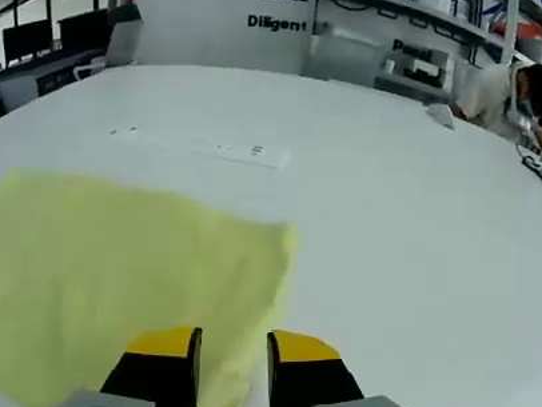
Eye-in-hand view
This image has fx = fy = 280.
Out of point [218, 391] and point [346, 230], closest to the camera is point [218, 391].
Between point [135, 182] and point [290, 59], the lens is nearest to point [135, 182].
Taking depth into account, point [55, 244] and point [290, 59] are 249.6 cm apart.
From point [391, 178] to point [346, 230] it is 14.5 cm.
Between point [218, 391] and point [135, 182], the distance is 23.3 cm.
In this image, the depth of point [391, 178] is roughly 35.7 cm.
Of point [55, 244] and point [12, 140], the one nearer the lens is point [55, 244].
